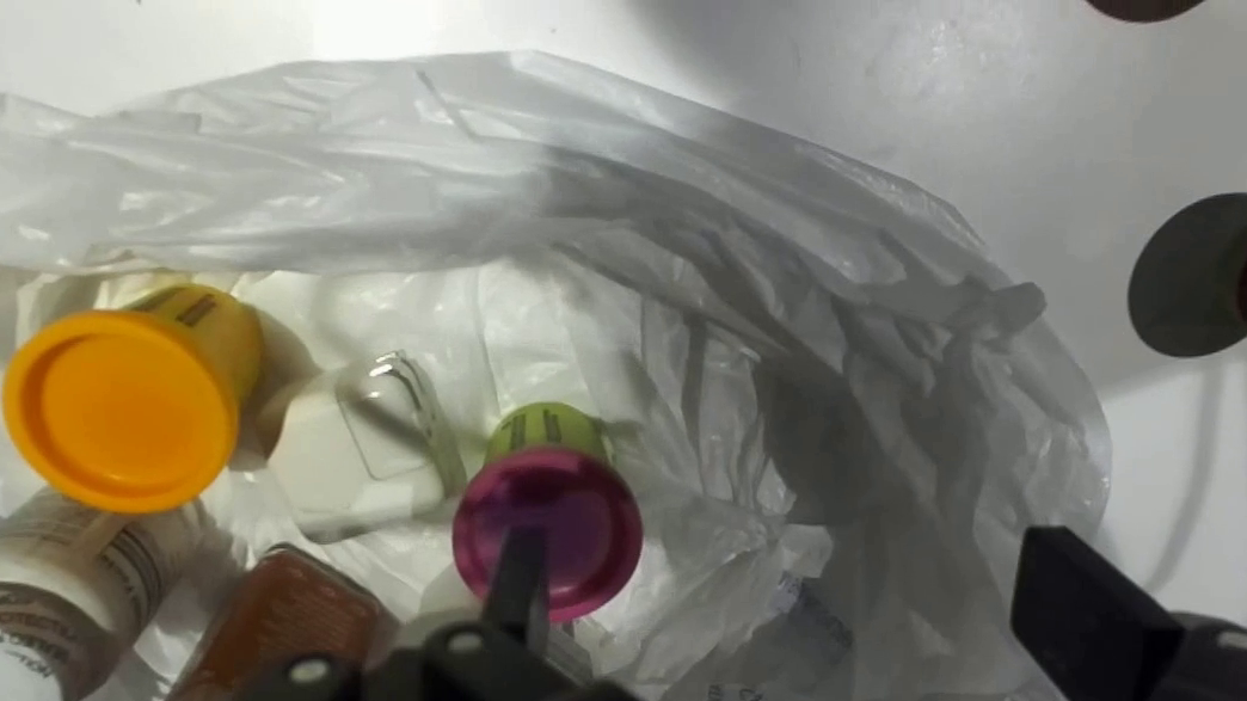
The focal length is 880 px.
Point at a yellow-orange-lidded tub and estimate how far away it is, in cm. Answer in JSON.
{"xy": [128, 407], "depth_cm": 21.2}
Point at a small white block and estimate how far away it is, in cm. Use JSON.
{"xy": [361, 447], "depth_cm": 24.5}
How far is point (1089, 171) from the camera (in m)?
0.26
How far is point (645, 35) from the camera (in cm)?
23.5
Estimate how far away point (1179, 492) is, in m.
0.31
